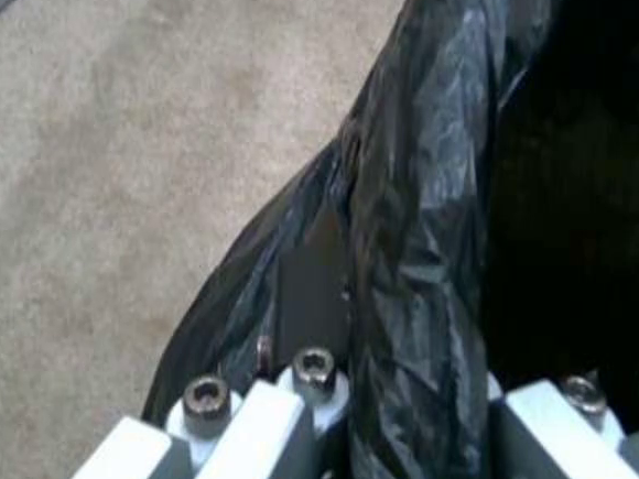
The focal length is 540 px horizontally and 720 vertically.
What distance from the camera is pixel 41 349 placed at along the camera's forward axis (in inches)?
16.56

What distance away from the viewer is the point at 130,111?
579 mm

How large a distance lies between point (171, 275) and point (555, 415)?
17.28 inches

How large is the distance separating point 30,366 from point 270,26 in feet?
1.511

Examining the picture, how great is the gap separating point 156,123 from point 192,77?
0.262 feet

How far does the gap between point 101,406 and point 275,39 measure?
0.446 m

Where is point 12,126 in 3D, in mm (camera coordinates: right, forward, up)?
(-305, 526, 85)

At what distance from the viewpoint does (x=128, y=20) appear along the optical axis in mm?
656

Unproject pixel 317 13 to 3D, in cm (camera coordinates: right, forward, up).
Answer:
(-0.2, 78.5, 24.6)

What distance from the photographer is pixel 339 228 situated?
0.409 ft

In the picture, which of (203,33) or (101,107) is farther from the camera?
(203,33)

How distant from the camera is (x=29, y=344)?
1.379 feet

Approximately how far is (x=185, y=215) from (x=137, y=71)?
0.565 ft

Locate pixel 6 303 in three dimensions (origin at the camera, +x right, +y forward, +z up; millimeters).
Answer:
(-256, 432, -39)

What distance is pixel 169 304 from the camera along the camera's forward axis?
47.2cm

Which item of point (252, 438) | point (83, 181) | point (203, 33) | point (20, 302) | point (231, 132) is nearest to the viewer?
point (252, 438)

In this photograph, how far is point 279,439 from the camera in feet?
0.267

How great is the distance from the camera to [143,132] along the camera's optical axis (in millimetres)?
569

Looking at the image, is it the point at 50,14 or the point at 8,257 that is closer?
the point at 8,257

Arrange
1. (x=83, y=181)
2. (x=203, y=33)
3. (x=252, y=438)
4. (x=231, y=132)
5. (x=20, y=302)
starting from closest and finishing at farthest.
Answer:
1. (x=252, y=438)
2. (x=20, y=302)
3. (x=83, y=181)
4. (x=231, y=132)
5. (x=203, y=33)

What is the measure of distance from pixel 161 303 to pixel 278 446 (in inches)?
16.23

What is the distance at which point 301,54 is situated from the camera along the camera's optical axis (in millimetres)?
721

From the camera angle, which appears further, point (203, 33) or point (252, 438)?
point (203, 33)
